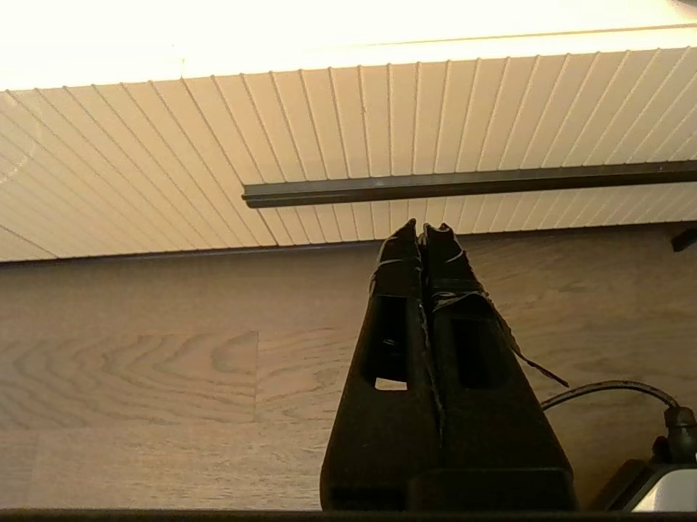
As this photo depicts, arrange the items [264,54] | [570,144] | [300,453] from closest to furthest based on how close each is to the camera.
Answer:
[264,54] → [570,144] → [300,453]

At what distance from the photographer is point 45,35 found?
381 millimetres

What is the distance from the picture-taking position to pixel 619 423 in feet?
1.965

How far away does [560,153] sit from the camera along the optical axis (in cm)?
46.9

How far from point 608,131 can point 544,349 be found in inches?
12.68

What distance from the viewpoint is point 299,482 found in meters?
0.621

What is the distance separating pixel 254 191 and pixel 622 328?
1.756ft

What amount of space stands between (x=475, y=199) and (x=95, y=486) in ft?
2.047

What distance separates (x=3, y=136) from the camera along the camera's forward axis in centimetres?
41.5

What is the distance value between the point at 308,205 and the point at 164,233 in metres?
0.203

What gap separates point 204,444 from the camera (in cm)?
65.2

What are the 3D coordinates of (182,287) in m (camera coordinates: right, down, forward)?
(-0.253, 0.041, 0.738)

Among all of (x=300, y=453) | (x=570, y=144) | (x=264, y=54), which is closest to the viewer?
(x=264, y=54)

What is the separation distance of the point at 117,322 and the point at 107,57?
0.471 m

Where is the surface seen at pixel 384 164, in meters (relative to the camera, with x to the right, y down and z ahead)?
(0.036, -0.096, 0.469)

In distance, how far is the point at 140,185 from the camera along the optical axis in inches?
19.51

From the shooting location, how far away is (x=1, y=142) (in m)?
0.424

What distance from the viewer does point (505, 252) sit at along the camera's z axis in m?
0.703

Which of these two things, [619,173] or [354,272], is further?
[354,272]

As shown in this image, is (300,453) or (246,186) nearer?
(246,186)

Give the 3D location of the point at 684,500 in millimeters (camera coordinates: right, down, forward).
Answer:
(271, 194, 361)

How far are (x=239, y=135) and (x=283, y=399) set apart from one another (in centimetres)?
38.8
